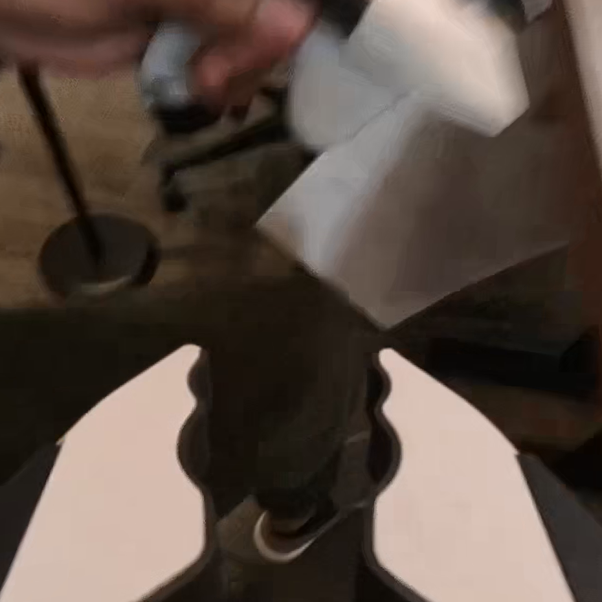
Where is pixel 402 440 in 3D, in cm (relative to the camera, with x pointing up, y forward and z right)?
(-2.7, 9.5, 1.9)

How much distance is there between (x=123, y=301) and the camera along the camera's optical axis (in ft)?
1.064

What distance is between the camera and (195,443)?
0.095m

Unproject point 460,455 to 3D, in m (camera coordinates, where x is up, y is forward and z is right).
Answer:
(-0.028, 0.091, 0.029)

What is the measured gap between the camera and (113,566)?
66 millimetres

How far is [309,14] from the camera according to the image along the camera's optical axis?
0.164m

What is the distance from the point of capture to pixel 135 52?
0.672 ft

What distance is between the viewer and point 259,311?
35.1 centimetres

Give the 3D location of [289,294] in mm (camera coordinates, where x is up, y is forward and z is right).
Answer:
(0, 372, -8)

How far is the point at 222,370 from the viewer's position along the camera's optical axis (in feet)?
1.043

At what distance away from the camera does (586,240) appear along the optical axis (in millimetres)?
267

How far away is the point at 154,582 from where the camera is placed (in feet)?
0.210
